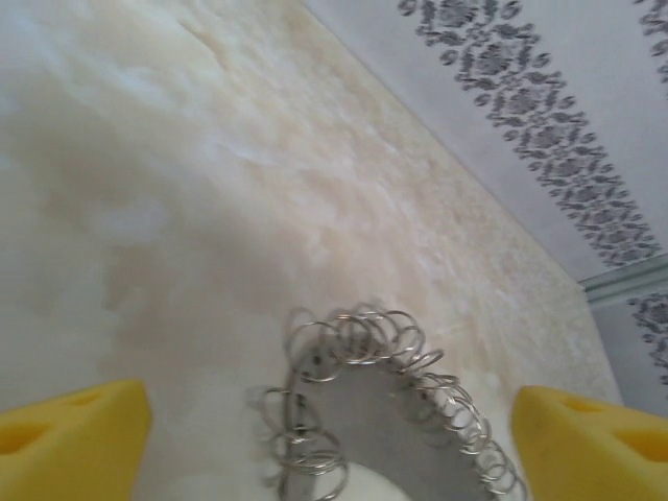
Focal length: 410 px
**Question:** What's the distance to point [378, 203] from the camera position, in meters? Leave out the unit.
**Answer:** 0.25

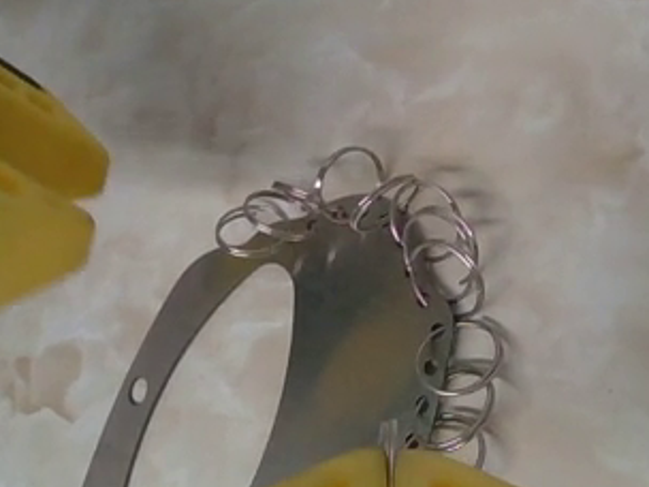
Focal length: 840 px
**Question:** What's the distance to point [152, 75] from the camera position, in meters? Leave out the unit.
**Answer:** 0.33

